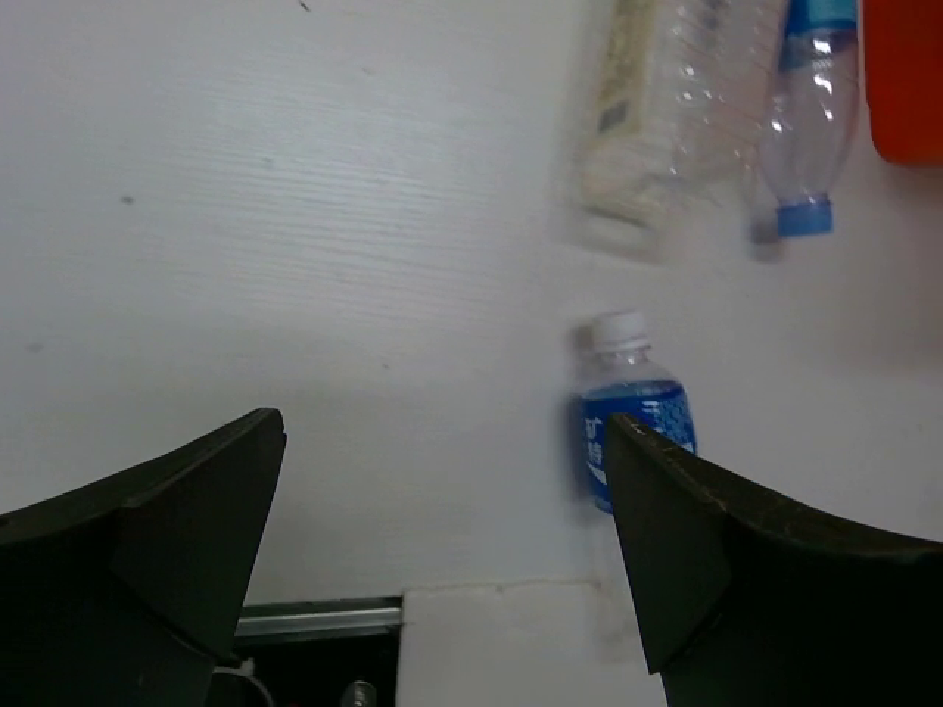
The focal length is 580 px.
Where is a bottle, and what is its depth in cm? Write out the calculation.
Pixel: (634, 386)
Edges: (581, 420), (686, 397)
Span in the image = √((686 - 581)² + (420 - 397)²) = 107 px
True span ≈ 6.0 cm
Depth = focal length · true span / span in the image = 580 · 6.0 / 107 = 32.5 cm
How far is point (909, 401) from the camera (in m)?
0.46
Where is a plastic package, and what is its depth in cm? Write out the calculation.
Pixel: (688, 65)
Edges: (600, 89), (762, 122)
Span in the image = √((762 - 600)² + (122 - 89)²) = 165 px
True span ≈ 9.1 cm
Depth = focal length · true span / span in the image = 580 · 9.1 / 165 = 32.0 cm
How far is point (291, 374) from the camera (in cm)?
30.6
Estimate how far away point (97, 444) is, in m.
0.28
